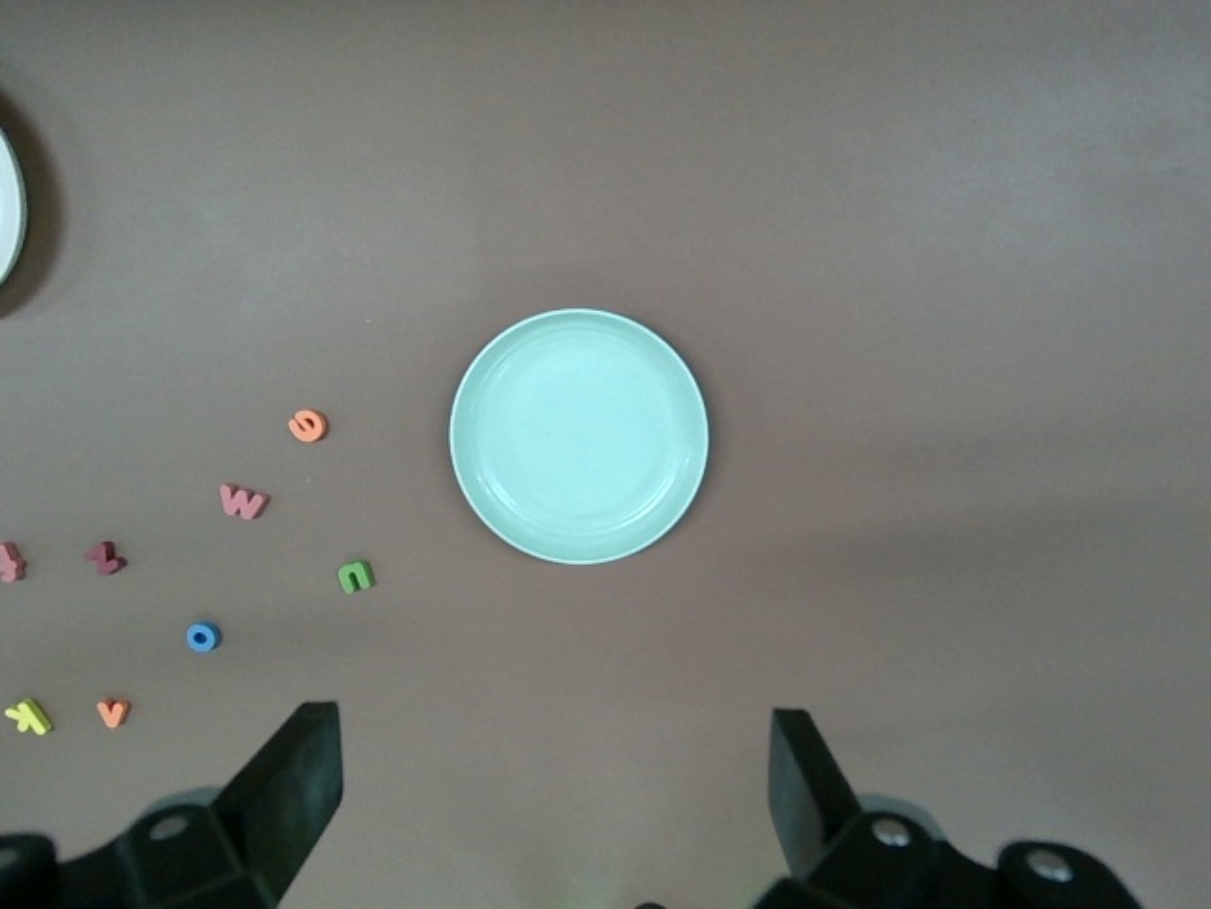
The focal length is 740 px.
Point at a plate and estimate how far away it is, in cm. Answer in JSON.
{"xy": [578, 417], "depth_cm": 57.7}
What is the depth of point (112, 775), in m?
0.66
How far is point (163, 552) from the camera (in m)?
0.62
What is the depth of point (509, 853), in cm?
66.7
